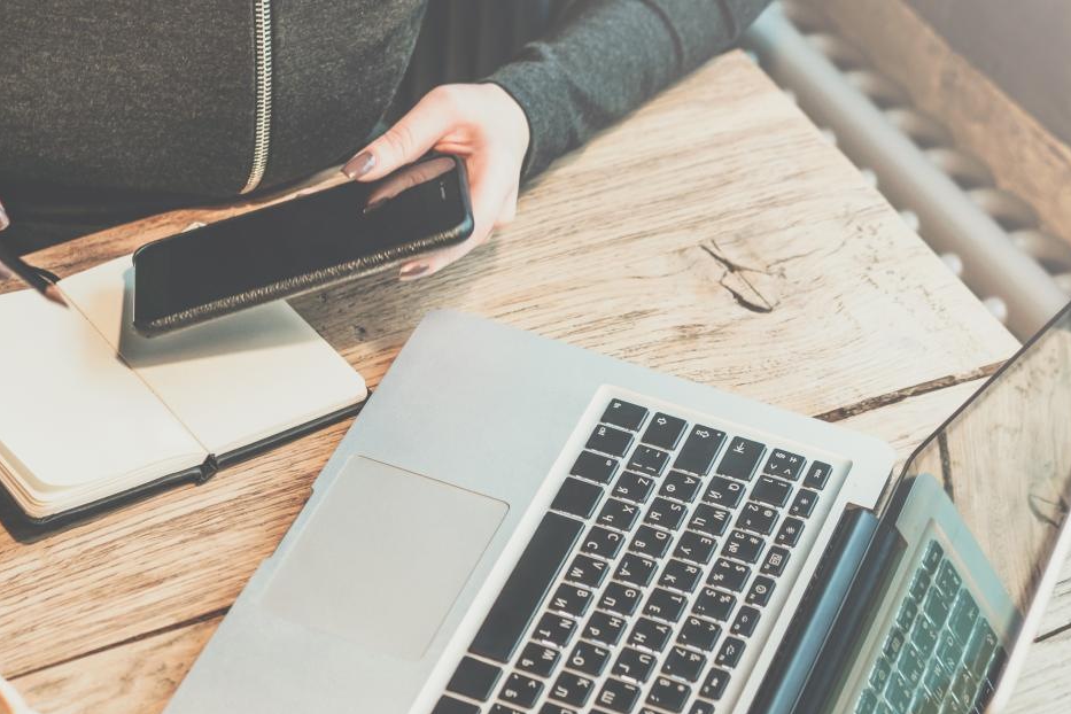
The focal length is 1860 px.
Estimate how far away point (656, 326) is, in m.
0.873
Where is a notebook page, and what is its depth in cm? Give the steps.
Position in the image: (224, 364)
Endpoints: (61, 288), (344, 408)
Size in pixels = √((344 - 61)² + (408 - 288)²) = 307 px
Real size ≈ 13.7 cm
Depth = focal length · real size / size in pixels = 1860 · 13.7 / 307 = 83.0 cm
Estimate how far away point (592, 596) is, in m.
0.738
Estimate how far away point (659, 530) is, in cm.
76.1
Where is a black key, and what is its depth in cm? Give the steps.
Position in the image: (526, 587)
Endpoints: (484, 658), (588, 483)
Size in pixels = √((588 - 484)² + (658 - 483)²) = 204 px
Real size ≈ 8.1 cm
Depth = focal length · real size / size in pixels = 1860 · 8.1 / 204 = 73.9 cm
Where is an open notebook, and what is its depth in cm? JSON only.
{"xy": [130, 393], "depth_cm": 81.5}
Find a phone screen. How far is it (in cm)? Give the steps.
Position in the image: (303, 237)
Endpoints: (138, 286), (464, 191)
Size in pixels = √((464 - 138)² + (286 - 191)²) = 340 px
Real size ≈ 15.3 cm
Depth = focal length · real size / size in pixels = 1860 · 15.3 / 340 = 83.7 cm
